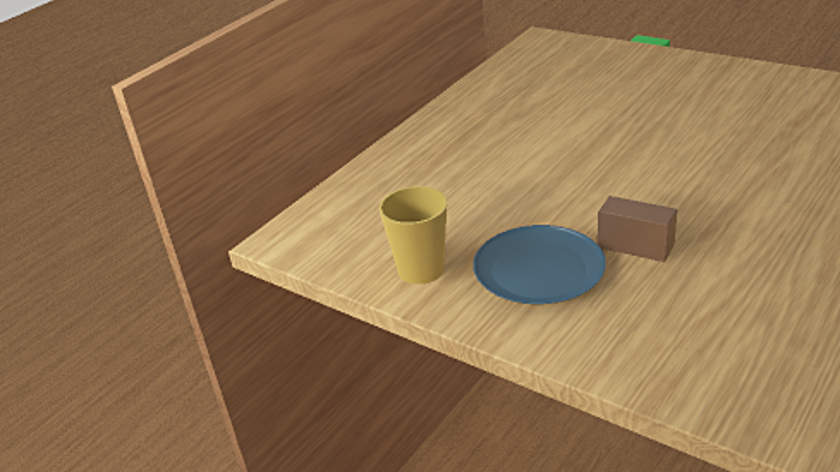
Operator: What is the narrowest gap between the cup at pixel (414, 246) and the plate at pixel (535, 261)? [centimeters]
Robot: 4 cm
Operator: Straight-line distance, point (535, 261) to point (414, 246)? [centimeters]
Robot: 16 cm
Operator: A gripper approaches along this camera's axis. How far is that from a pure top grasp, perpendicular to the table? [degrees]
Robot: 55°
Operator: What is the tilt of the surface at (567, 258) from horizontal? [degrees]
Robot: 1°
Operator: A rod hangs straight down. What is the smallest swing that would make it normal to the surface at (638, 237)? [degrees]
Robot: 90°
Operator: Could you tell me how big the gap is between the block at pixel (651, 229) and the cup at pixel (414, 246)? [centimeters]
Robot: 19 cm
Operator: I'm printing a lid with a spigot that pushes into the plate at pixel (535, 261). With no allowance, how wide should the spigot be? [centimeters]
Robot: 16 cm
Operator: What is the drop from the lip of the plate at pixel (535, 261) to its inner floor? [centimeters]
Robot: 1 cm
